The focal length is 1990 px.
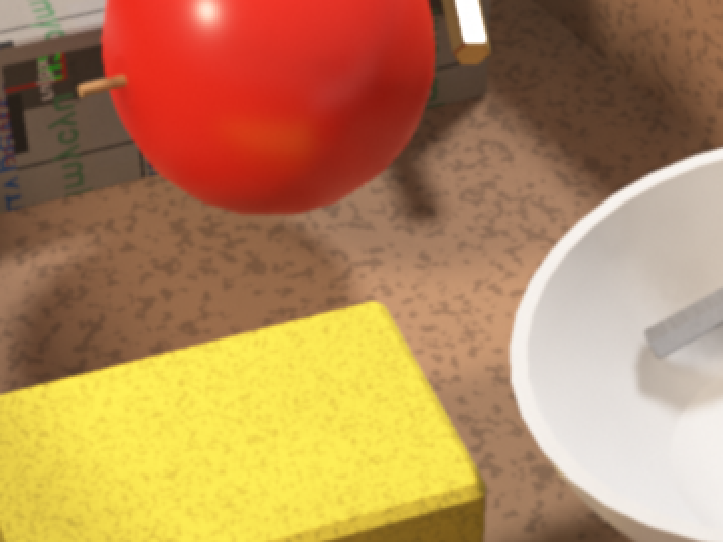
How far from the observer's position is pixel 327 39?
1.328 ft

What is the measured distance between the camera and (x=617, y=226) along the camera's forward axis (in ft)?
1.285

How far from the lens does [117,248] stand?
476 millimetres

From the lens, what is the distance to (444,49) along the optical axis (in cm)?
50.6

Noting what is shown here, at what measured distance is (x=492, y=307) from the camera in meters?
0.458

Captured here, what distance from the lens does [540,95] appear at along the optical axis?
52.2 centimetres
